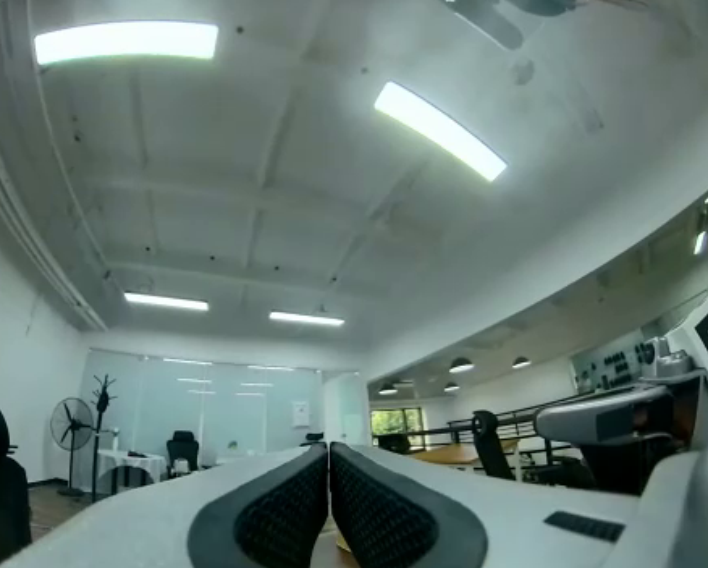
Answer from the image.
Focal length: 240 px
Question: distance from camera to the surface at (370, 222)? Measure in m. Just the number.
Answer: 3.42

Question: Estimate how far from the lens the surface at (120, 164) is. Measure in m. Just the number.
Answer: 2.01

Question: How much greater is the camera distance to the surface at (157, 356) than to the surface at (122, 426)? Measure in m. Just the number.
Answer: 0.89

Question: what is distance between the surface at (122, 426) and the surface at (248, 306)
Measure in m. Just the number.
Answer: 3.11

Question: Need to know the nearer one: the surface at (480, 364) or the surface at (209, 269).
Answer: surface at (209, 269)

